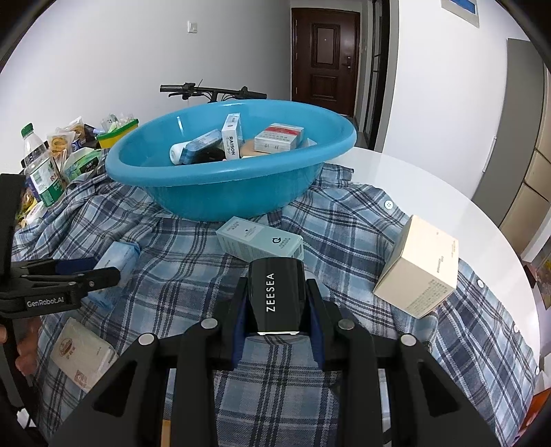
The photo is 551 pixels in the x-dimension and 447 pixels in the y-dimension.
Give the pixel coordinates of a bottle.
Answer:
(41, 172)

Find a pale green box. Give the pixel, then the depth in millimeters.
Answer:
[262, 242], 172 millimeters

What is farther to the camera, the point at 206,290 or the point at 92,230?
the point at 92,230

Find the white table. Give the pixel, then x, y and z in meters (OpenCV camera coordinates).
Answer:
[430,182], at (0.320, -0.097, 0.339)

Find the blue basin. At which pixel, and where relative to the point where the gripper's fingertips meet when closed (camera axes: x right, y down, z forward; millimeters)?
[220,193], offset (-49, -69, 54)

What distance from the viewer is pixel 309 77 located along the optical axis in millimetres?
3142

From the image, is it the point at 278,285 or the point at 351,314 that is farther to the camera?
the point at 351,314

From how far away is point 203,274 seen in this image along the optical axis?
190 millimetres

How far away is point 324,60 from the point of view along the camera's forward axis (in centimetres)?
282.1

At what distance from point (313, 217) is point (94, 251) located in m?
0.296

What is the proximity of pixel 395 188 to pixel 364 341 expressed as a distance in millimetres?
324

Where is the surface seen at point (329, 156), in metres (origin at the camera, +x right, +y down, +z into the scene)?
(0.048, -0.064, 0.171)

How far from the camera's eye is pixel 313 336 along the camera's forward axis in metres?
0.083

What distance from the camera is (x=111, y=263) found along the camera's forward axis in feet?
0.566

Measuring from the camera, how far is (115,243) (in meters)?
0.193

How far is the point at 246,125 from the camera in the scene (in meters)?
0.387

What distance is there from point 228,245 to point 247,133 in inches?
11.22

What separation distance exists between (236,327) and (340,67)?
13.788 feet

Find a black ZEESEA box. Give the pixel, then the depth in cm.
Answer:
(277, 292), 9.8 cm

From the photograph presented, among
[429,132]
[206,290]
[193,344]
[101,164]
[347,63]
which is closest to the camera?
[193,344]

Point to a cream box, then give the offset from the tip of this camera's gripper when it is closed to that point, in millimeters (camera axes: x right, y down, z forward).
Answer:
(420, 268), offset (102, -9, -7)

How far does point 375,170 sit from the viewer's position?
356 millimetres

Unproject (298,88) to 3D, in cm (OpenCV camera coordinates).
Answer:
(45.5, -269.2, 335.9)
